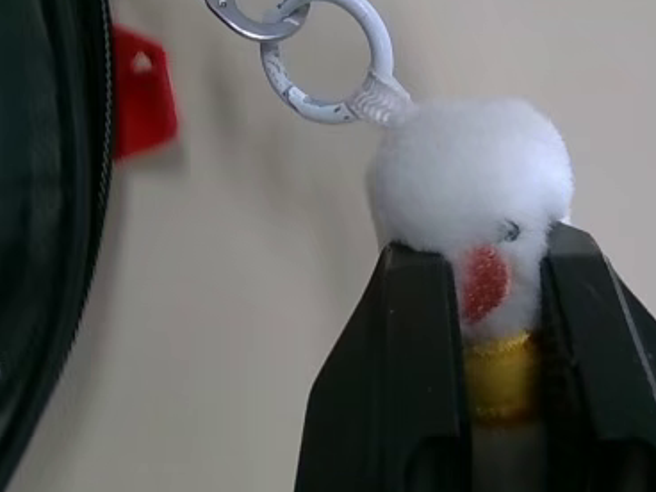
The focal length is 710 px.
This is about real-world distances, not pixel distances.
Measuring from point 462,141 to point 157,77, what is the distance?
8.7 centimetres

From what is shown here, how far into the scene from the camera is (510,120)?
82 mm

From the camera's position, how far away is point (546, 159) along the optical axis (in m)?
0.080

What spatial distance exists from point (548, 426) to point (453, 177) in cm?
2.8

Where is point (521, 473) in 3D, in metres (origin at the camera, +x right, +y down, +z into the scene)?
(0.020, 0.023, 0.073)

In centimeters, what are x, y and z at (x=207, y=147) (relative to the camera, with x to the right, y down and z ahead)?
(-2.7, -2.2, 16.0)

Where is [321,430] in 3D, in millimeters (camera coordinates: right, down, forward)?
(0, 17, 66)

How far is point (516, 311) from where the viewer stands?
7.4 cm

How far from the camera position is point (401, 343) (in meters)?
0.067

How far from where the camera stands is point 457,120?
0.274 feet

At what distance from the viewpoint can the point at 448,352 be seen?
0.066 metres

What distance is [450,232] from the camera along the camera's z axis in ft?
0.256

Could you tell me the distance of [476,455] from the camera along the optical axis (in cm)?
7.3

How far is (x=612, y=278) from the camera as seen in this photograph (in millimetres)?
72
